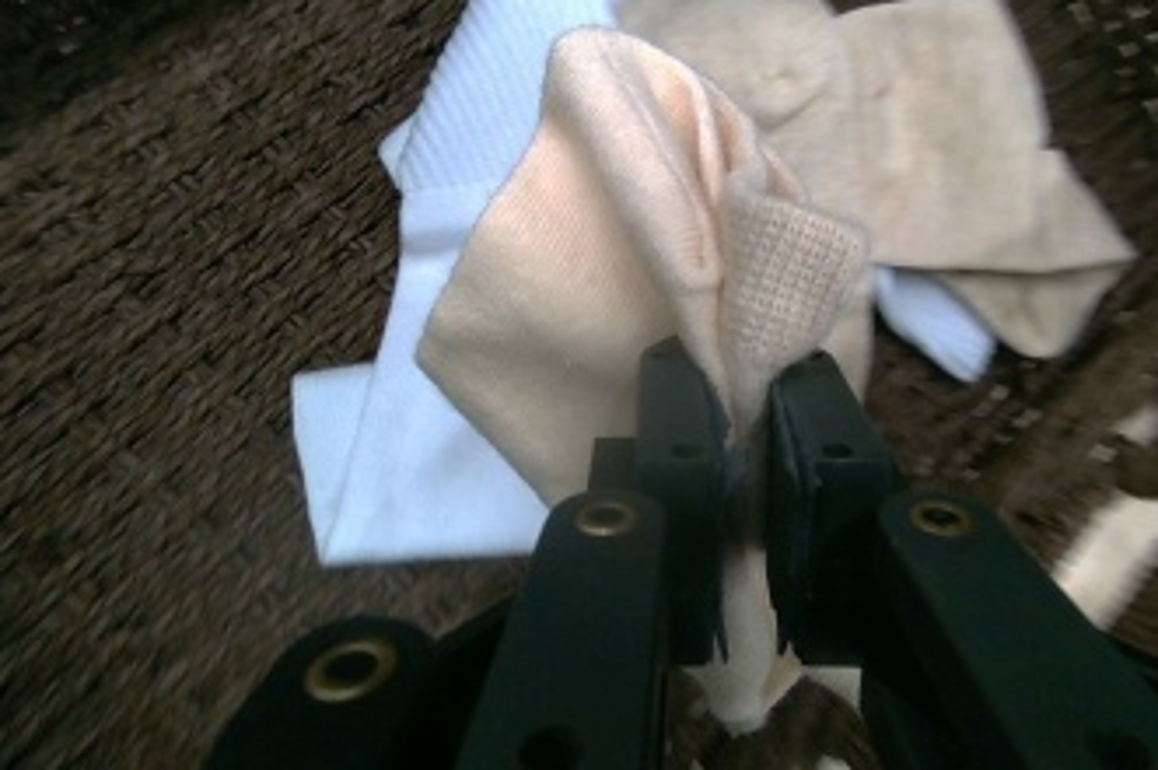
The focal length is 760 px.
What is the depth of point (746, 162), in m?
0.109
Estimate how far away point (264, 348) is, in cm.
19.1
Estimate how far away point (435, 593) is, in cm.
19.3
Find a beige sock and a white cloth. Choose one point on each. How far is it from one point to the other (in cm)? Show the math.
Beige sock: at (648, 236), depth ≈ 10.2 cm
White cloth: at (418, 498), depth ≈ 18.3 cm
Offset across the image ≈ 7.6 cm
Depth offset = 18.3 − 10.2 = 8.1 cm
Total distance = √(offset across the image² + depth offset²) = √(7.6² + 8.1²) = 11.1 cm
